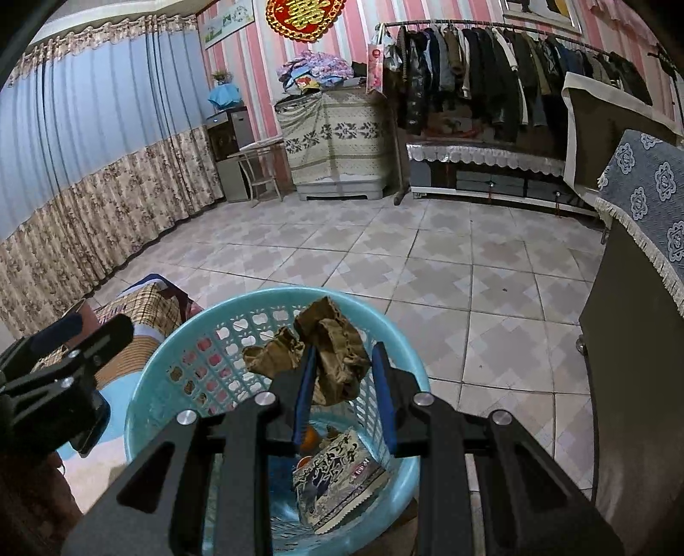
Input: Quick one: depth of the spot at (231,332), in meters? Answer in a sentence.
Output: Relative to the camera, the spot at (231,332) sits at a depth of 0.266 meters.
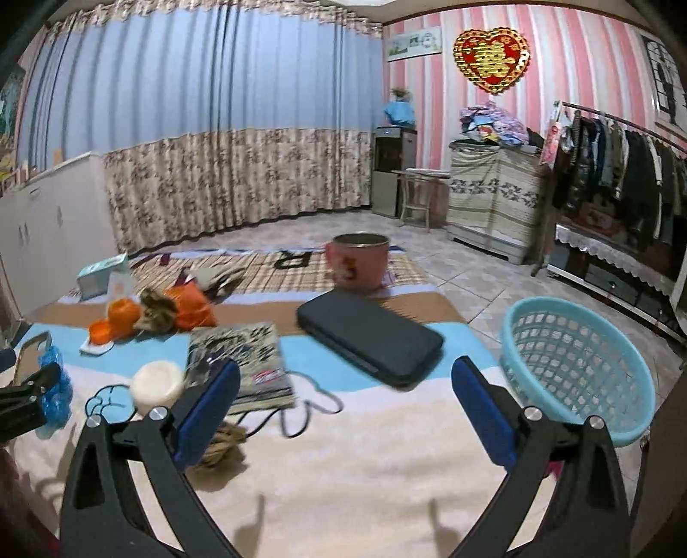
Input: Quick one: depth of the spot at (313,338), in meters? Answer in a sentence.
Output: Relative to the camera, the spot at (313,338) sits at a depth of 0.275 meters.
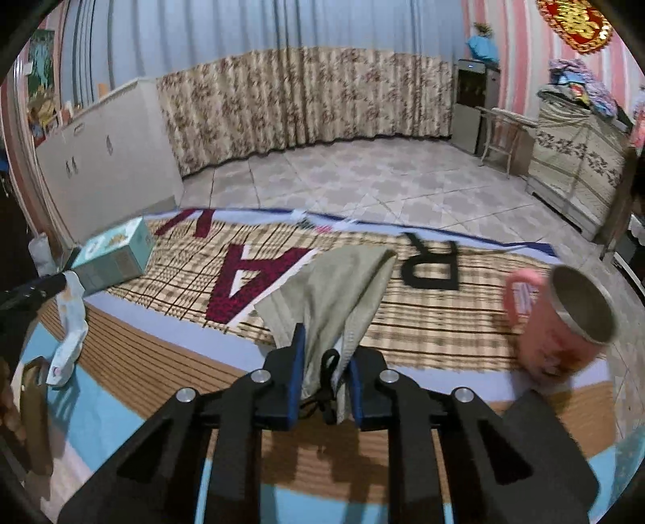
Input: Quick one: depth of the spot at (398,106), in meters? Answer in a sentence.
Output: Relative to the camera, the spot at (398,106) sits at a depth of 2.045 meters.
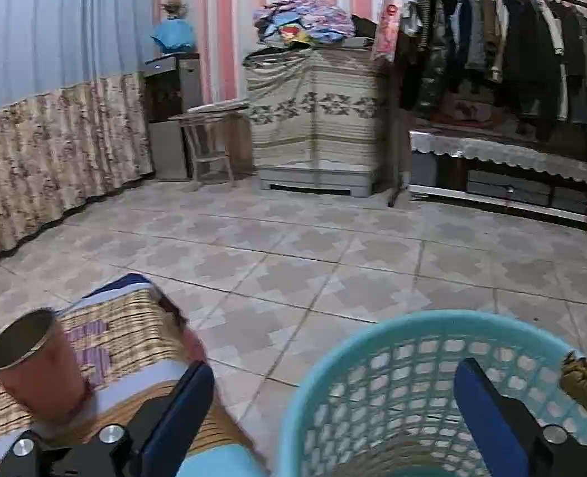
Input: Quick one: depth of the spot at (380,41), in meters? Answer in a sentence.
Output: Relative to the camera, the spot at (380,41) sits at a depth of 1.512 meters.
